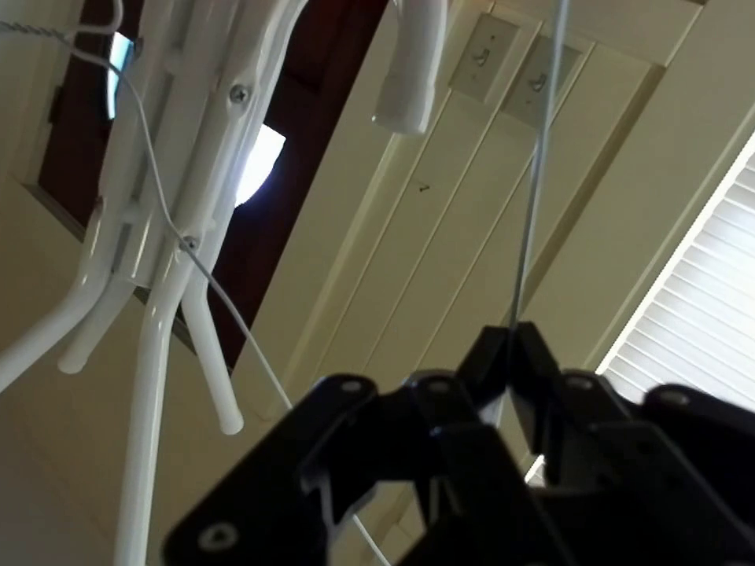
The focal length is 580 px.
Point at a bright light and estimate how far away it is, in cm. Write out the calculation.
Position in the image: (273, 142)
Opposite edges: (244, 202), (274, 131)
Span in the image = √((274 - 244)² + (202 - 131)²) = 77 px
Actual span ≈ 15.3 cm
Distance from the camera = focal length × actual span / span in the image = 580 × 15.3 / 77 = 115.2 cm
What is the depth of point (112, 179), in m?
0.291
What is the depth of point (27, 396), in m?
1.517
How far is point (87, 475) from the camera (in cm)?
138.2
